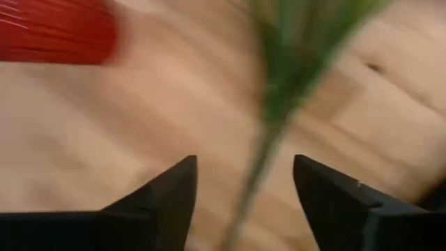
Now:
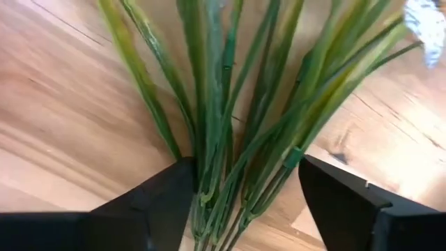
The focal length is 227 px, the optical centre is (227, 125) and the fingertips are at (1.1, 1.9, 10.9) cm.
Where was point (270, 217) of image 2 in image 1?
[316, 111]
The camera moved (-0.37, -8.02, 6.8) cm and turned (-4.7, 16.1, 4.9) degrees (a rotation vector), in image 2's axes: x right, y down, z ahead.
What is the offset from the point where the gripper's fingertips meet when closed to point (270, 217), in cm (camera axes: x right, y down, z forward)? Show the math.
Match in image 1: (316, 111)
Lens distortion: small
Corrected for the turn = (316, 111) rotated by (4.7, -16.1, -4.9) degrees = (246, 89)
Parallax in y = 89 - 217 = -128 px
Pixels from centre = 89 - 125 = -36 px
Depth = (focal length * move down - pixels from centre * move ahead) / parallax = (227 * (-8.02) - (-36) * 6.8) / (-128) = (-1820.54 - (-244.8)) / (-128) = -1575.74 / (-128) = 12.3 cm
Right of the camera = (x - centre x) * depth / focal length = (270 - 227) * 12.3 / 227 = 2.3 cm
Down from the camera = (y - centre y) * depth / focal length = (217 - 125) * 12.3 / 227 = 5.0 cm
Offset = (right, down, depth) - fingertips = (2.3, 5.0, 12.3) - (1.1, 1.9, 10.9) = (1.2, 3.1, 1.4) cm
If I closed now, would that point be between the fingertips? no
